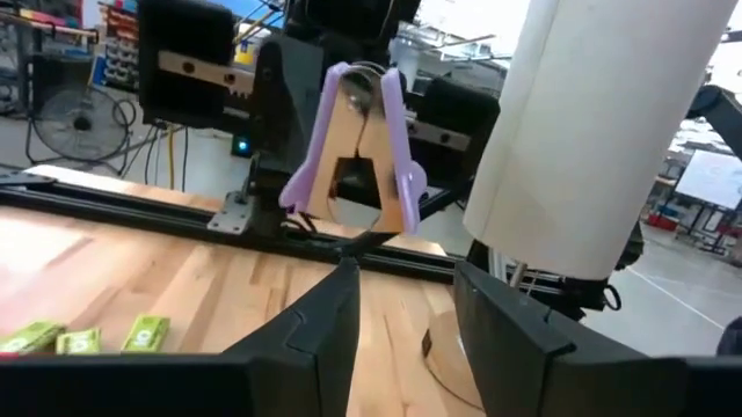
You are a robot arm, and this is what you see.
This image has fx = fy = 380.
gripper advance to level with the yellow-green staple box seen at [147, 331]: 7.5 inches
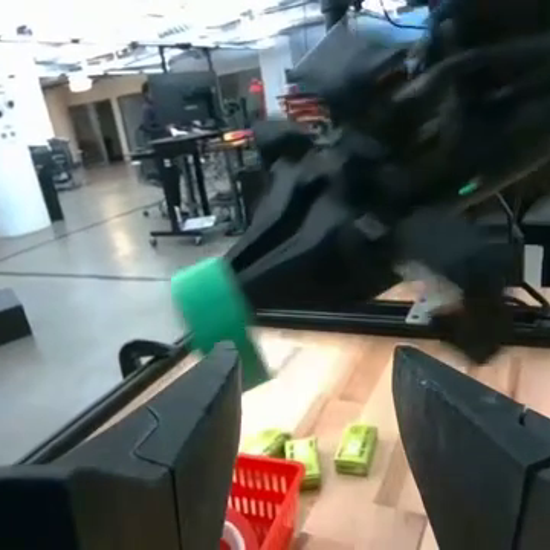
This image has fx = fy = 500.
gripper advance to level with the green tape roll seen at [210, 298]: 4.1 inches
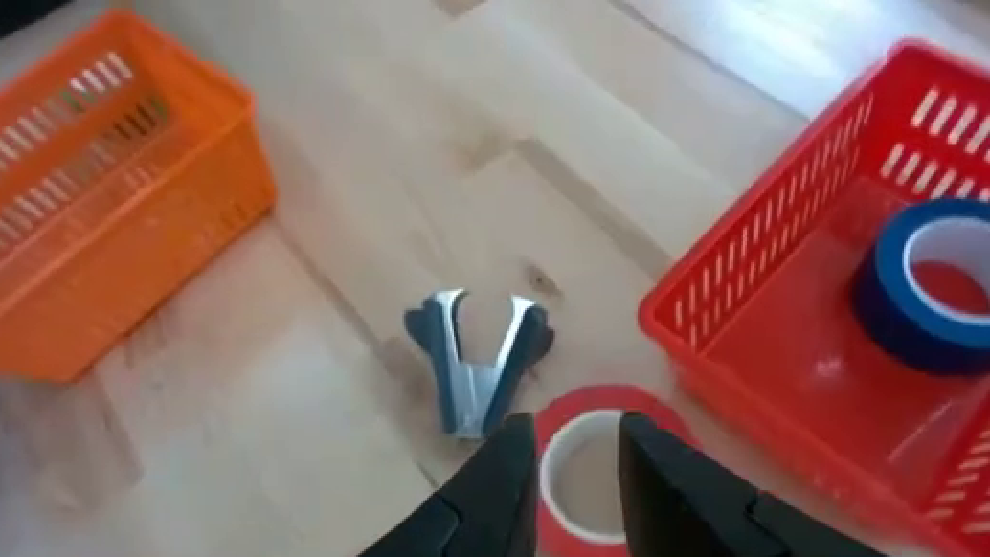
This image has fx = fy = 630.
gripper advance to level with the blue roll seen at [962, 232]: 4.9 inches
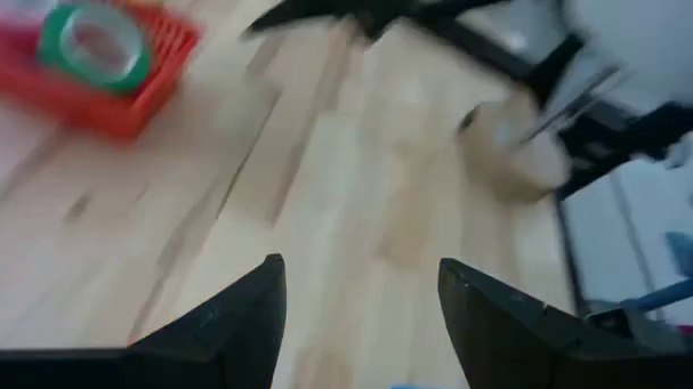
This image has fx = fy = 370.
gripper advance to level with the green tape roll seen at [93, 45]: 6.6 inches
